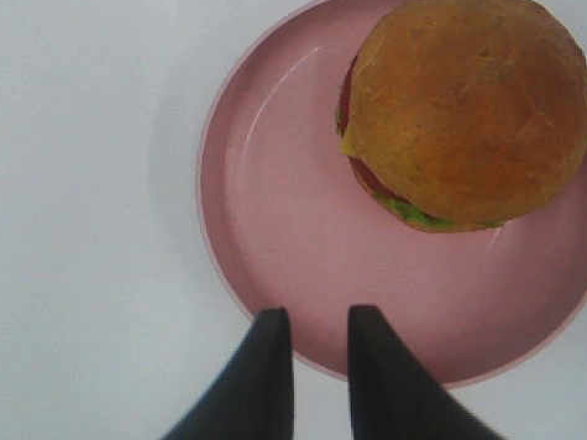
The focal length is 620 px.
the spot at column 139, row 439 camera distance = 33.6 cm
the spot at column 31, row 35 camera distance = 36.0 cm
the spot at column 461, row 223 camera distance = 27.0 cm
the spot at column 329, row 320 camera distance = 32.6 cm
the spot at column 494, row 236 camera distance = 32.4 cm
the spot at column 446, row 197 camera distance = 25.3 cm
